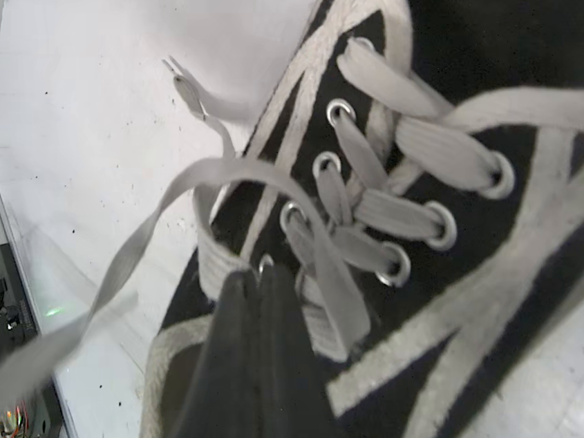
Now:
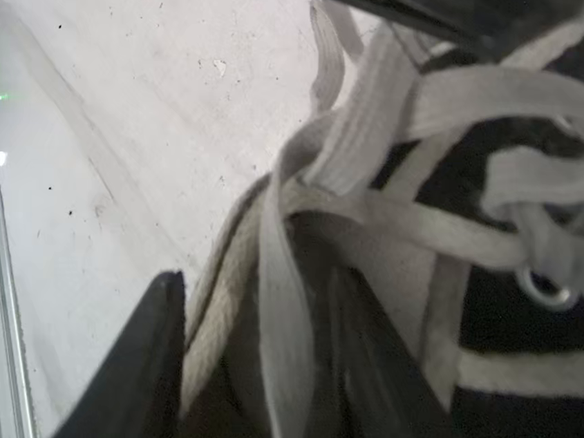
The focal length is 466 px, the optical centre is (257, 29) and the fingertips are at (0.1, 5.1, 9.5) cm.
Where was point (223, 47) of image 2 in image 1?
[178, 206]
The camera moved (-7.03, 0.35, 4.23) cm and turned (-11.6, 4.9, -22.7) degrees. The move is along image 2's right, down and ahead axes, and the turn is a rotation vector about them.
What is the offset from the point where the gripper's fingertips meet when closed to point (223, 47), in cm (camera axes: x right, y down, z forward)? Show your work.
In image 1: (178, 206)
Lens distortion: small
Without the rotation = (178, 206) rotated by (11.6, -4.9, 22.7) degrees = (99, 60)
Disparity in x = 99 − 223 = -124 px
Pixels from centre = 99 − 257 = -158 px
Depth = (focal length × move right − pixels from centre × move ahead) / disparity = (466 × (-7.03) − (-158) × 4.23) / (-124) = (-3275.98 − (-668.34)) / (-124) = -2607.64 / (-124) = 21.0 cm
Right of the camera = (x − centre x) × depth / focal length = (223 − 257) × 21.0 / 466 = -1.5 cm
Down from the camera = (y − centre y) × depth / focal length = (47 − 29) × 21.0 / 466 = 0.8 cm
Offset = (right, down, depth) − fingertips = (-1.5, 0.8, 21.0) − (0.1, 5.1, 9.5) = (-1.6, -4.3, 11.5) cm
If I closed now, would that point be between the fingertips? no
